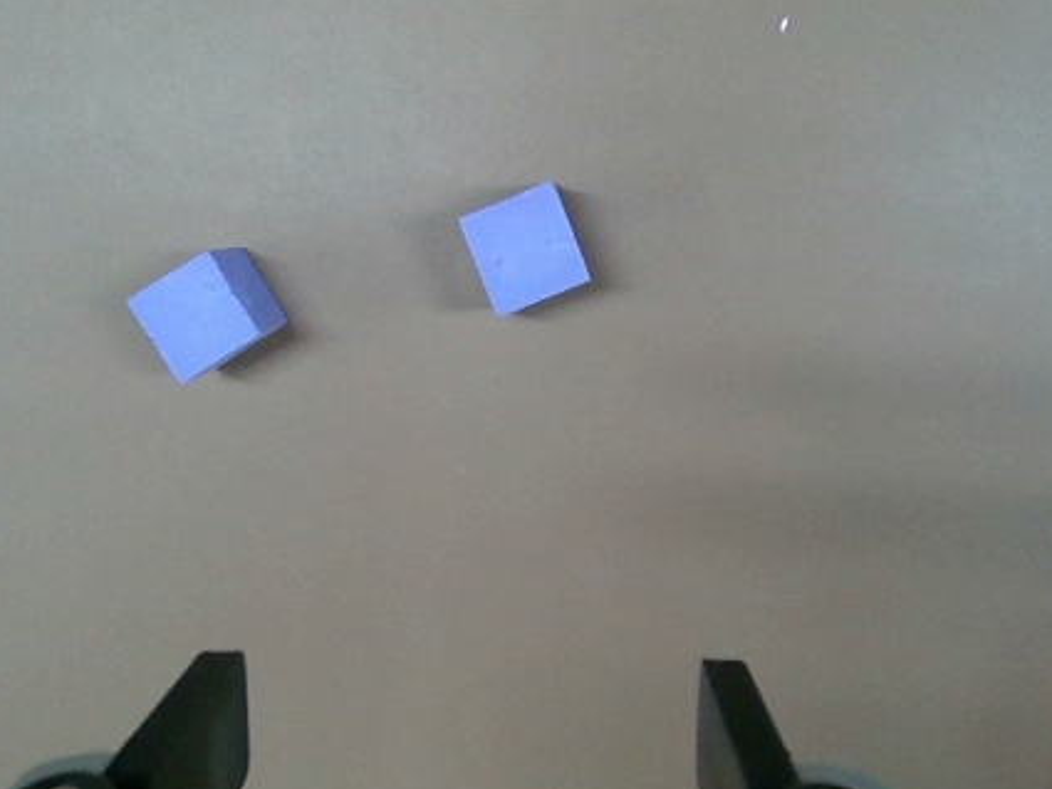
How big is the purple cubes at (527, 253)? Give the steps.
True size ≈ 6.4 cm
Opposite edges: (506, 199), (547, 303)
Size in the image = √((547 - 506)² + (303 - 199)²) = 112 px
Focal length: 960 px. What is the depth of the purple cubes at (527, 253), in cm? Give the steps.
Distance from the camera = focal length · true size / size in the image = 960 · 6.4 / 112 = 54.9 cm
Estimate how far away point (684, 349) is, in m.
0.622
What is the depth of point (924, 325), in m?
0.616
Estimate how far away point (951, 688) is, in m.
0.653
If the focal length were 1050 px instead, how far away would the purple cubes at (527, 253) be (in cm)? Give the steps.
Distance from the camera = focal length · true size / size in the image = 1050 · 6.4 / 112 = 60.0 cm
